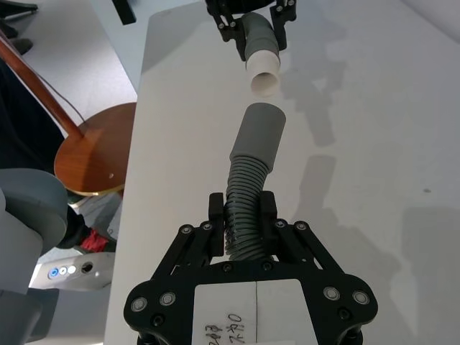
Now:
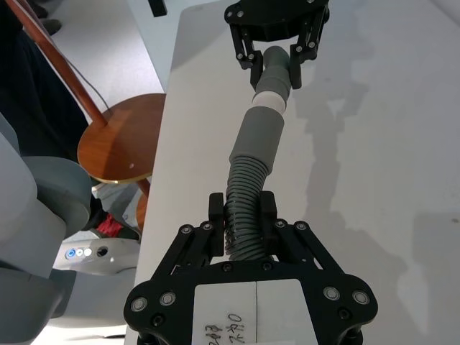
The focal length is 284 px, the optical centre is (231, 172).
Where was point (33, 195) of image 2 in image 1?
[1, 206]
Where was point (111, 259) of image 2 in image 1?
[96, 274]
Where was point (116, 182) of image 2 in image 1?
[97, 194]
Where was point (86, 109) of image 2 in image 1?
[61, 123]
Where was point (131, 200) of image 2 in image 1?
[115, 213]
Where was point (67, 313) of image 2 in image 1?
[50, 334]
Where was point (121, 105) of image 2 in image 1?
[97, 116]
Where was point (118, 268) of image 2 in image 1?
[103, 282]
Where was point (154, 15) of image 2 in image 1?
[123, 23]
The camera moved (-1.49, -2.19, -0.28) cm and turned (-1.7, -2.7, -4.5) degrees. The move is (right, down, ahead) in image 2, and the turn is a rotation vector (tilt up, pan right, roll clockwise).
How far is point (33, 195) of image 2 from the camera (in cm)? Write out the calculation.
In image 1: (1, 206)
Lens distortion: small
Corrected for the turn = (1, 206) rotated by (1.7, 2.7, 4.5) degrees = (21, 179)
Disparity in y = 179 - 195 = -16 px
Pixels from centre = 179 - 172 = 7 px
Depth = (focal length × move down - pixels from centre × move ahead) / disparity = (284 × (-2.19) - 7 × (-0.28)) / (-16) = (-621.96 - (-1.96)) / (-16) = -620 / (-16) = 38.8 cm
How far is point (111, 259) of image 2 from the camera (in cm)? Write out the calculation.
In image 1: (96, 274)
Lens distortion: small
Corrected for the turn = (96, 274) rotated by (1.7, 2.7, 4.5) degrees = (106, 253)
Disparity in y = 253 - 259 = -6 px, too small to triangulate
Depth ≈ 97.7 cm
